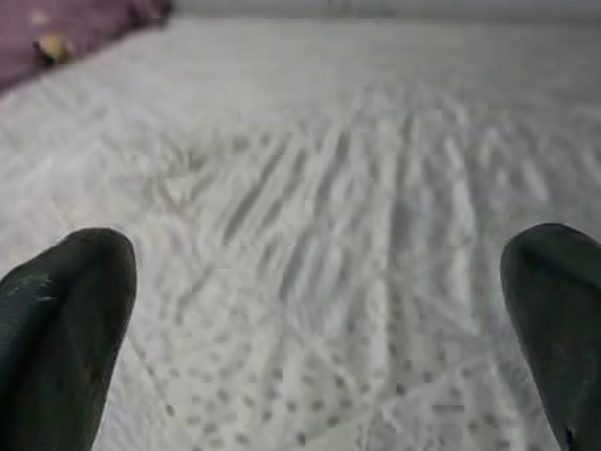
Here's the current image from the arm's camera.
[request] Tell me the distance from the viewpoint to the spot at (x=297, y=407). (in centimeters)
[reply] 33
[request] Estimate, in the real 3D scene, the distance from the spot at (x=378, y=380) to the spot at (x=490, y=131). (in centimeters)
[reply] 45
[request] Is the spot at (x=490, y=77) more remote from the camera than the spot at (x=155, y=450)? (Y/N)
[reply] Y.
